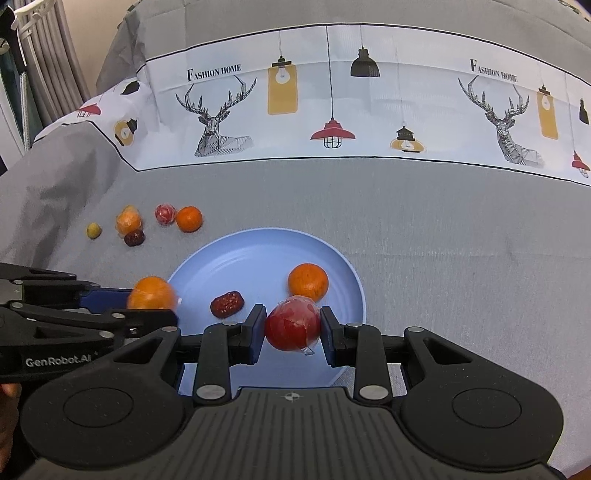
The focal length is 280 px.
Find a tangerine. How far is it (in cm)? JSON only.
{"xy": [308, 280], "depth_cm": 25.1}
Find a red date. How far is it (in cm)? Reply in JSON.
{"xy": [226, 303], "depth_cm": 25.5}
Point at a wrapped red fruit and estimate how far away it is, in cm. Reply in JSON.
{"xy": [293, 324], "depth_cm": 12.8}
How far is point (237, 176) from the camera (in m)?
0.44
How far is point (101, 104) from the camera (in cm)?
45.4
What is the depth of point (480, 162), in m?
0.40
